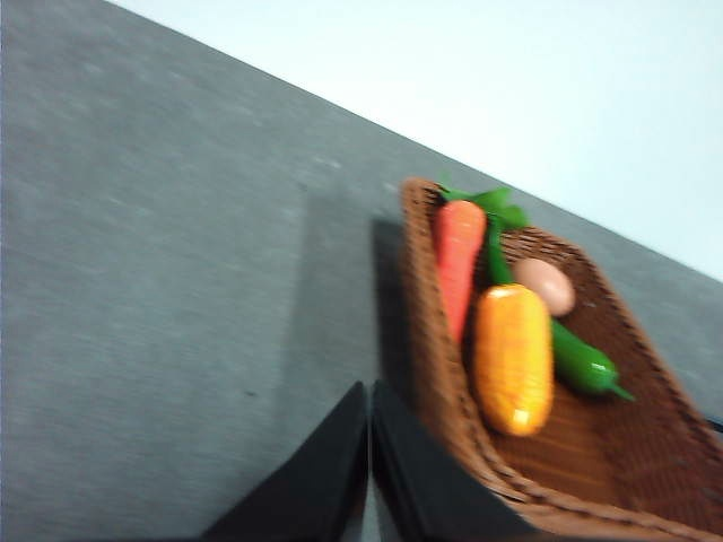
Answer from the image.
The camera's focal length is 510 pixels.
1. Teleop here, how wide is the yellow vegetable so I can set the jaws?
My estimate is 1.8 in.
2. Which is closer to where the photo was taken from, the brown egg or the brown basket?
The brown basket, I think.
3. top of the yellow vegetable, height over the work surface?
It reaches 2.5 in.
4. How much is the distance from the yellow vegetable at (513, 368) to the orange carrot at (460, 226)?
5.4 in
